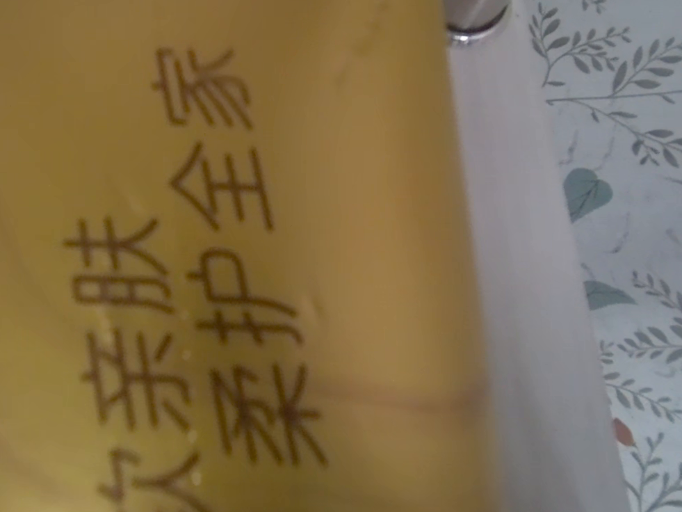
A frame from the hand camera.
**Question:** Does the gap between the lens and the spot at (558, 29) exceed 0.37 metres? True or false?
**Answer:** false

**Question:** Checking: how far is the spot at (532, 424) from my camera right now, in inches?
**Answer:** 6 inches.

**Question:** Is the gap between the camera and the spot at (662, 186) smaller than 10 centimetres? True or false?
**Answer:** false

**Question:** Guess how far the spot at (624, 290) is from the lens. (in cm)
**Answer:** Maybe 22 centimetres.

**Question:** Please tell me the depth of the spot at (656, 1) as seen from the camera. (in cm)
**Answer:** I'd estimate 25 centimetres.

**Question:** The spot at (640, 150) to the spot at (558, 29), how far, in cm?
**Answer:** Best guess: 6 centimetres.

